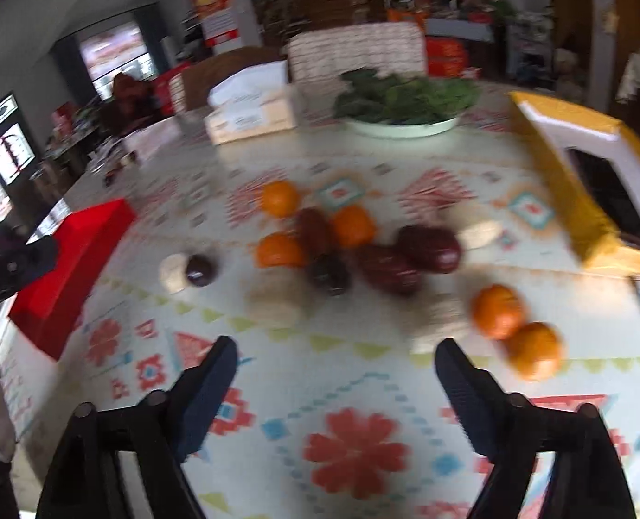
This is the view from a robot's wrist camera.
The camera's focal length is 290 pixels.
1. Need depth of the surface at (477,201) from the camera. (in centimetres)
22.4
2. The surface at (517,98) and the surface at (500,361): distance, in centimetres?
38.0
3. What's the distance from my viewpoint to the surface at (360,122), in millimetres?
326
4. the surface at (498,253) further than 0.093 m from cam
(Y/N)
Y
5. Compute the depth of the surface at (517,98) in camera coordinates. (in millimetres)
290
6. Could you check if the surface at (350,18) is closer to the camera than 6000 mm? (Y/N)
Y
